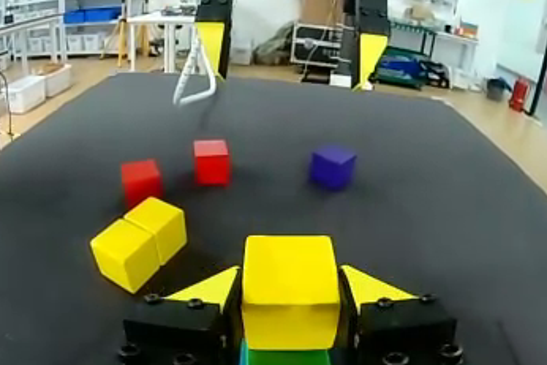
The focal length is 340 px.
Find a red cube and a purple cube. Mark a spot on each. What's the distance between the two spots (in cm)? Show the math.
Red cube: at (209, 152), depth ≈ 28.8 cm
Purple cube: at (332, 161), depth ≈ 30.2 cm
Gap across the image ≈ 11.0 cm
Depth gap = 30.2 - 28.8 = 1.4 cm
Straight-line distance = sqrt(gap across the image^2 + depth gap^2) = sqrt(11.0^2 + 1.4^2) = 11.1 cm
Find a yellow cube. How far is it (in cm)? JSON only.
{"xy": [125, 252], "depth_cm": 16.9}
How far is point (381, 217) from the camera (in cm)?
27.9
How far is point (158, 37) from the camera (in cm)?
358.2
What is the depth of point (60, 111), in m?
0.400
